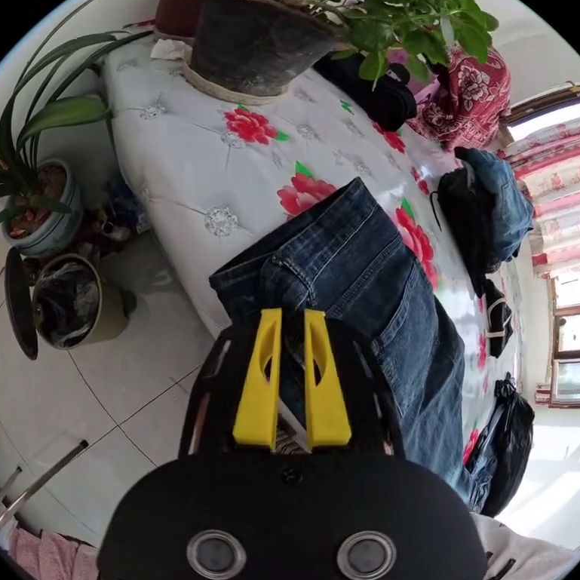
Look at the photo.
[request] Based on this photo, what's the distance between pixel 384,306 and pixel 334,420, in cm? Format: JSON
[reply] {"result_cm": 20.3}
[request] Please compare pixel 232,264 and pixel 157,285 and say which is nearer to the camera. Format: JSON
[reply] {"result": "pixel 232,264"}
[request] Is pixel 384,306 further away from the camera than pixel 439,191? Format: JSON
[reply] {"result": false}
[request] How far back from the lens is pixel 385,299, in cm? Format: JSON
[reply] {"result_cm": 24.4}
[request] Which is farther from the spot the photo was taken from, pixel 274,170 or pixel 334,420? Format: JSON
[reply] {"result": "pixel 274,170"}
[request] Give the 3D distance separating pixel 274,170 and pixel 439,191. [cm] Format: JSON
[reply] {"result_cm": 58.6}
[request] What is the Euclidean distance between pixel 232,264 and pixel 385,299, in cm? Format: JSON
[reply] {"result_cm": 18.1}
